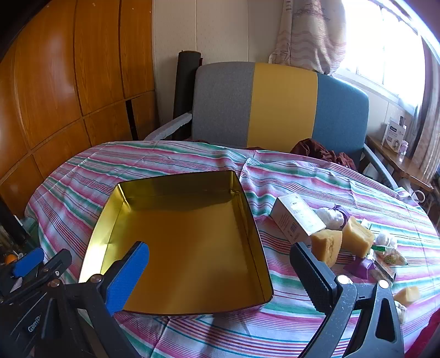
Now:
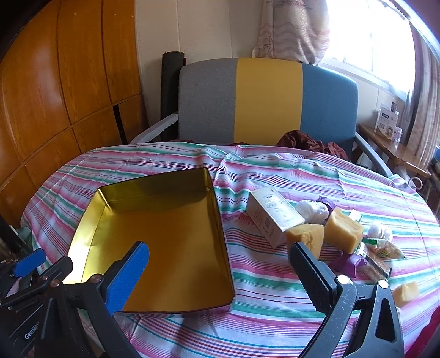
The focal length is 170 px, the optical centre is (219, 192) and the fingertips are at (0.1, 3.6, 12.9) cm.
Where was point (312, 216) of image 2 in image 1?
[330, 222]
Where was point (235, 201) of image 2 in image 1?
[259, 205]
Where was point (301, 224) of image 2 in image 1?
[323, 230]
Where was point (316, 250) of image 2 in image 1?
[335, 254]
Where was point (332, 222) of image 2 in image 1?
[348, 229]
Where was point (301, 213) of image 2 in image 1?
[322, 220]
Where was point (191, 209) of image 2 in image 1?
[214, 210]
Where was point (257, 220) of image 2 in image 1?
[282, 225]
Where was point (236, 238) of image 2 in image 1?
[263, 240]
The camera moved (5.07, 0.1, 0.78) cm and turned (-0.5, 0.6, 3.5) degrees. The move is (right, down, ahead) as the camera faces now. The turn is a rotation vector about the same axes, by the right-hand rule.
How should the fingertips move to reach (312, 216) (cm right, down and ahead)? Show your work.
Same point in image 1: (330, 222)
Lens distortion: too large to triangulate
Depth by eye: about 27.7 cm
Right of the camera: about 17.3 cm
Down from the camera: about 4.3 cm
From the fingertips = (right, down, depth) - fingertips = (17.3, 4.3, 27.7) - (0.1, 3.6, 12.9) = (17.2, 0.7, 14.8) cm
Between the fingers? no
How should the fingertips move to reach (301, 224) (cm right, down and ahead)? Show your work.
Same point in image 1: (323, 230)
Lens distortion: too large to triangulate
Depth by eye: about 23.3 cm
Right of the camera: about 12.5 cm
Down from the camera: about 4.9 cm
From the fingertips = (right, down, depth) - fingertips = (12.5, 4.9, 23.3) - (0.1, 3.6, 12.9) = (12.4, 1.3, 10.4) cm
Between the fingers? no
